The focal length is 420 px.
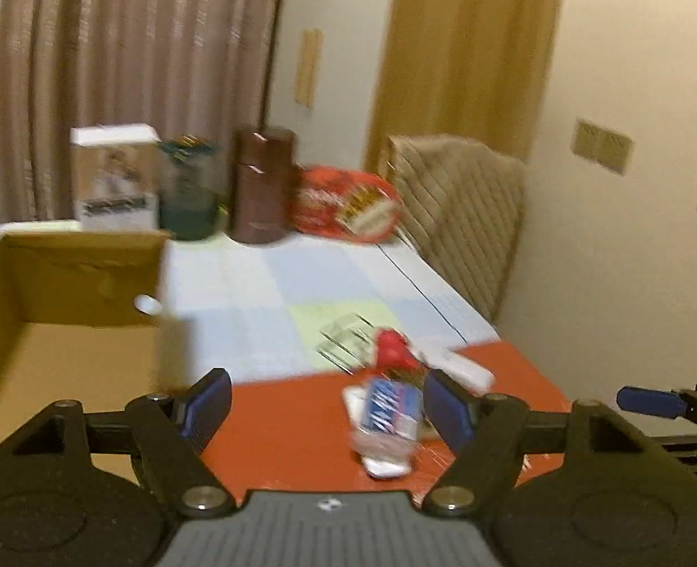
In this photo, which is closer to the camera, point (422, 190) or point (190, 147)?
point (190, 147)

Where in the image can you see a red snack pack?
(345, 203)

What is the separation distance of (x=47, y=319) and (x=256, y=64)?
1.285 metres

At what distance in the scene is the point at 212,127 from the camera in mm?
1467

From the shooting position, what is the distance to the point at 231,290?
0.586 metres

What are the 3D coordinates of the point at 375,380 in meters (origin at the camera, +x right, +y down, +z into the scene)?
(0.027, 0.096, 0.412)

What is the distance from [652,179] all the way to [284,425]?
896 mm

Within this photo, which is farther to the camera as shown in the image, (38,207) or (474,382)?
(38,207)

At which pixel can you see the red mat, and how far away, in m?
[284, 423], 0.401 m

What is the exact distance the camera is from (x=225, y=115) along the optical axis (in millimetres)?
1489

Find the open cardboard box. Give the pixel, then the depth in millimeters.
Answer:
(28, 311), 412 millimeters

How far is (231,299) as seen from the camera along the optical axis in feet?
1.863

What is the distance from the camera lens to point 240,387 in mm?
432

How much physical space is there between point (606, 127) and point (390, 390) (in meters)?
0.861

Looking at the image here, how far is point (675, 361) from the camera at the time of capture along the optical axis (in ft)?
2.348

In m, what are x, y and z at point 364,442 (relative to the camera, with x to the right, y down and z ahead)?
(0.015, 0.139, 0.353)

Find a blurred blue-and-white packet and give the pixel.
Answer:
(388,412)

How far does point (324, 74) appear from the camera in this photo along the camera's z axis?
100.2cm

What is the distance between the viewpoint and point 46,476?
0.054 m

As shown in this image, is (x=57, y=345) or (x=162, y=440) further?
(x=57, y=345)

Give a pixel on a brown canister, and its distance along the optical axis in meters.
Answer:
[261,186], 0.674 meters

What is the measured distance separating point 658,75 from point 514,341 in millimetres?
829

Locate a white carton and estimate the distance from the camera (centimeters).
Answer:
(114, 180), 55.9 centimeters
